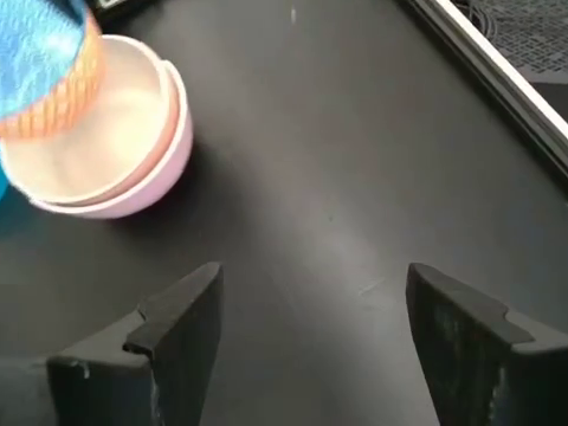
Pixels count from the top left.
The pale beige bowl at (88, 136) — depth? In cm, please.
39.9 cm
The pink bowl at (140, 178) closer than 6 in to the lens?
no
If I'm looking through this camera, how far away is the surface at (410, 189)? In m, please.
0.409 m
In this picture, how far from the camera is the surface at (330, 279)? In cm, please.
38.6 cm
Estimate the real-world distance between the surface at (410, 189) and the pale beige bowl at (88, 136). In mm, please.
345 mm
